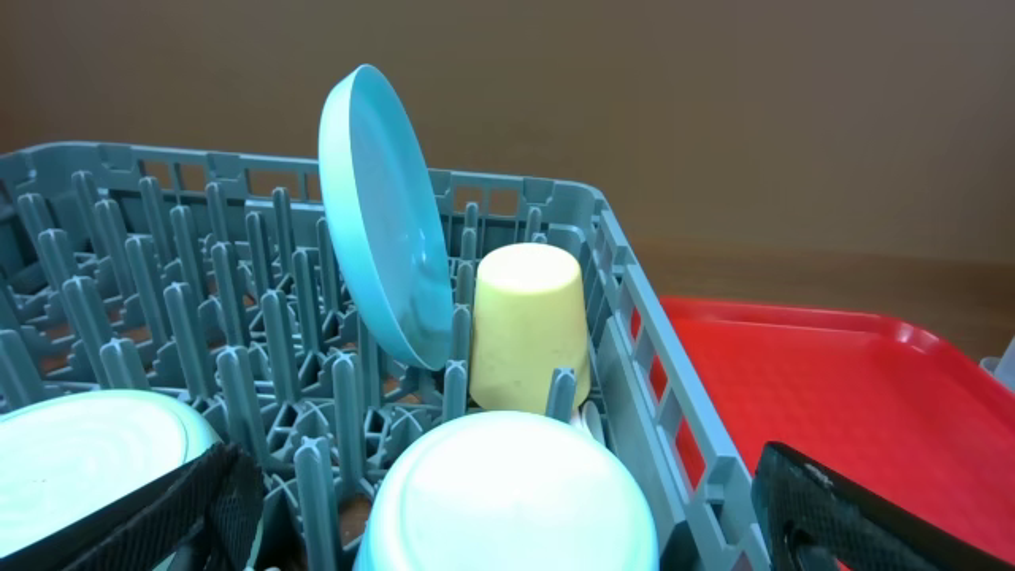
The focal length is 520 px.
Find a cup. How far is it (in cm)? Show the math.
Position in the image: (530, 330)
Endpoints: (473, 328), (586, 328)
Span in pixels = 586 − 473 = 113 px
Actual span ≈ 6.2 cm
Depth = focal length × actual span ÷ span in pixels = 520 × 6.2 ÷ 113 = 28.5 cm
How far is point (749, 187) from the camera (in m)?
0.609
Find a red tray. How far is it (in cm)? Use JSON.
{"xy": [844, 383], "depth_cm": 40.9}
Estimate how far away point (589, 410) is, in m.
0.324
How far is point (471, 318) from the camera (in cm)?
31.0
